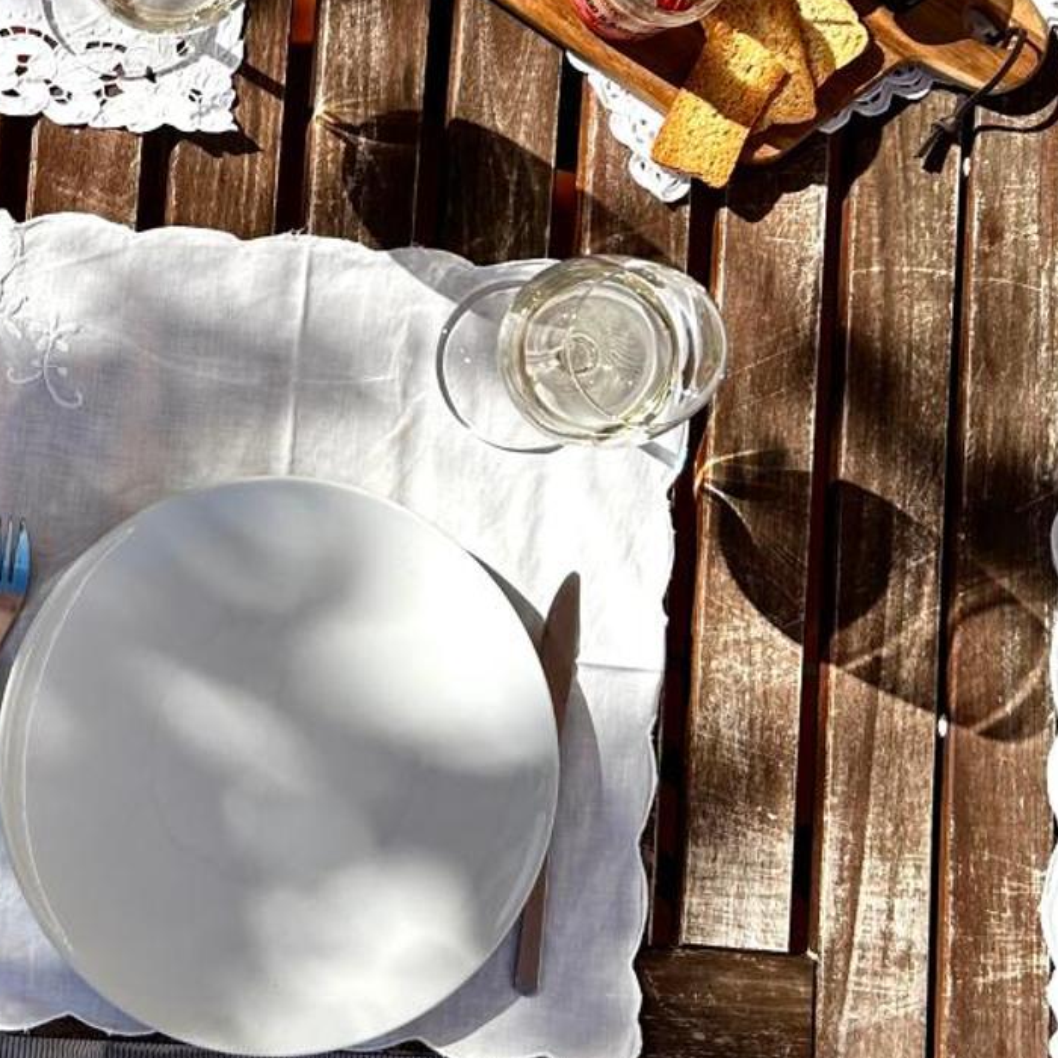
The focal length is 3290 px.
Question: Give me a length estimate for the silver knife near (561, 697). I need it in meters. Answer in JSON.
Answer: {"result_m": 0.21}

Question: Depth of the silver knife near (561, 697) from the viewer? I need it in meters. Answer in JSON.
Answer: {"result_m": 1.63}

